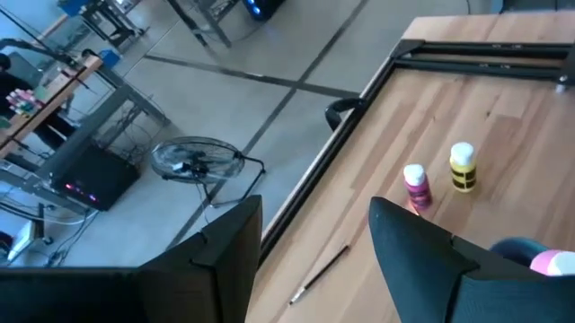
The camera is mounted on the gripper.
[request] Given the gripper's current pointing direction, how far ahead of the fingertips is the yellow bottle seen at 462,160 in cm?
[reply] 28.9cm
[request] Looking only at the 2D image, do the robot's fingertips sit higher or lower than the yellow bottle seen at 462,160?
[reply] lower
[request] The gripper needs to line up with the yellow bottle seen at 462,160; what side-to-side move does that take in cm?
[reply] 23.3cm right
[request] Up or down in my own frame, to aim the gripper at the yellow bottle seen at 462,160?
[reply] down
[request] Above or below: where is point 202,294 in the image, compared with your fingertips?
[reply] below
